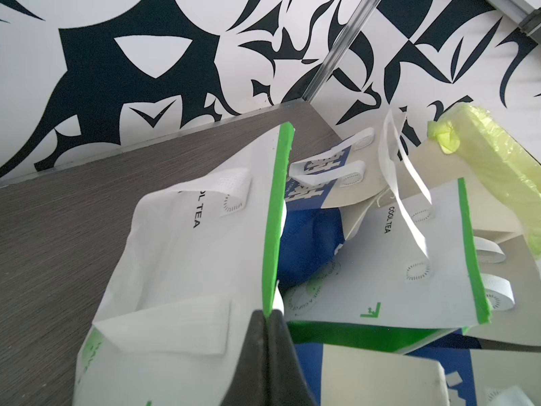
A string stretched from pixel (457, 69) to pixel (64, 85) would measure thirty-three inches.
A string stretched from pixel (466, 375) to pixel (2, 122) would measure twenty-three inches.
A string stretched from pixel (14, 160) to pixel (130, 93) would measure seven inches.
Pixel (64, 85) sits eleven inches from the camera.
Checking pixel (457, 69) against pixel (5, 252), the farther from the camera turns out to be pixel (457, 69).
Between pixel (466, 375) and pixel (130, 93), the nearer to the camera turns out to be pixel (466, 375).
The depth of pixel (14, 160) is eleven inches.
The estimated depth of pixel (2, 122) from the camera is ten inches.
